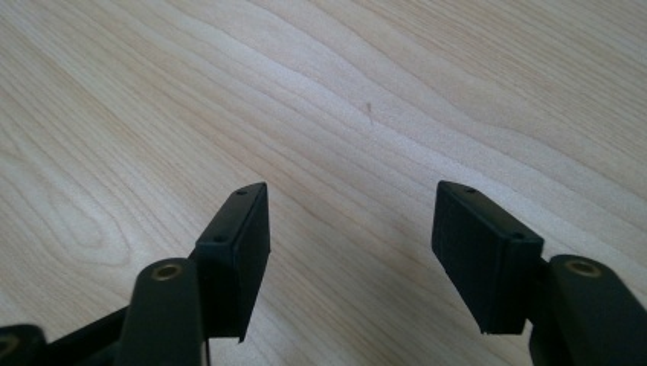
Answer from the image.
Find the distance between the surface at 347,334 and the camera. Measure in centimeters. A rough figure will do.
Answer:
around 11 centimetres
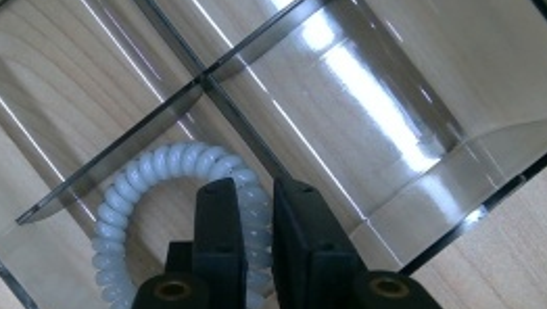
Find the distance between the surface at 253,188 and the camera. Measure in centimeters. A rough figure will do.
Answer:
around 11 centimetres
